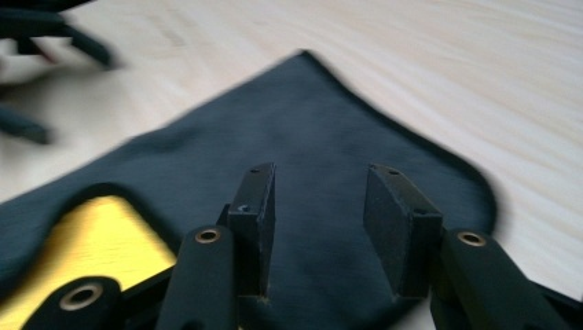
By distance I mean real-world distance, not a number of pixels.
From pixel [153, 271] to pixel [323, 58] it is 20.3 centimetres.
In terms of distance to the camera, between pixel [323, 58] and pixel [415, 292] the larger belongs to pixel [323, 58].
In camera coordinates, pixel [153, 271] has a depth of 15.5 centimetres.
From where the picture was taken, pixel [48, 219] is about 18.1 centimetres away.
From the lens, pixel [17, 139] is about 24.4 centimetres away.
Between pixel [260, 33] and pixel [431, 79], the one lying at greater depth is pixel [260, 33].
